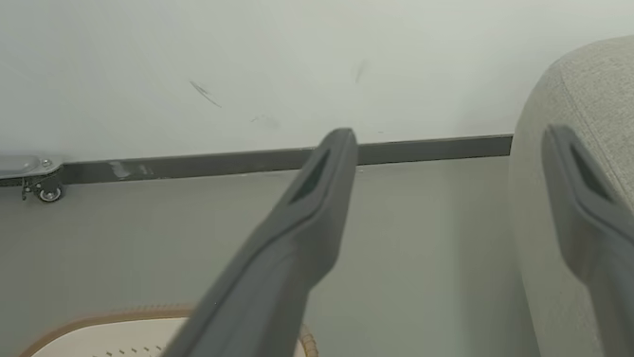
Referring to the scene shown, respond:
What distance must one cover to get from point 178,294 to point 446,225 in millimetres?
442

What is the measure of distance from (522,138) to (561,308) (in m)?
0.213

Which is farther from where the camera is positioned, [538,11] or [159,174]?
[159,174]

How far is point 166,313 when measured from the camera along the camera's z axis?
55.4 centimetres

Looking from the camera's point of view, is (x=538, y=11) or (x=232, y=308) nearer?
(x=232, y=308)

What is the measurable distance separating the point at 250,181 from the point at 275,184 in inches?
2.11

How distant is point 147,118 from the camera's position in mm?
957

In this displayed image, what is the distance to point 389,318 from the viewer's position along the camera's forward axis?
2.224 feet

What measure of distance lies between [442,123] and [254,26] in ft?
1.203

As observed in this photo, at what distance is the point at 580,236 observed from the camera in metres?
0.082

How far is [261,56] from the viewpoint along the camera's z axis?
83.2cm

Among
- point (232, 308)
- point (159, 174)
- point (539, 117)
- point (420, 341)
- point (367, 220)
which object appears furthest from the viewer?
point (159, 174)

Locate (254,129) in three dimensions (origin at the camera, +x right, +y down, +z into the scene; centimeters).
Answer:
(-11.3, -9.4, 93.4)

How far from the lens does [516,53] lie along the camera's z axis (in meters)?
0.736

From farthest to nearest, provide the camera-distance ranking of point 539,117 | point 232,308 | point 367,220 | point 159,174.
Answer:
point 159,174
point 367,220
point 539,117
point 232,308

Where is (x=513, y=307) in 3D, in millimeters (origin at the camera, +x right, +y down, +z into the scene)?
(282, 189, 642)

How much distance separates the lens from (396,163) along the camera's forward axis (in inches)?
36.60

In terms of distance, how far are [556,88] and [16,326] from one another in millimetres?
847

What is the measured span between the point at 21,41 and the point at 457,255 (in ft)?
2.672

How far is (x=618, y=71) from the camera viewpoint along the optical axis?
1.226 feet

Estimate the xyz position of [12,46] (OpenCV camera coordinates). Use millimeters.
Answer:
(-506, -225, 907)

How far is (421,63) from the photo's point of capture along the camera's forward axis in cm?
78.4

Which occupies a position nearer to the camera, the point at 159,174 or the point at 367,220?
the point at 367,220
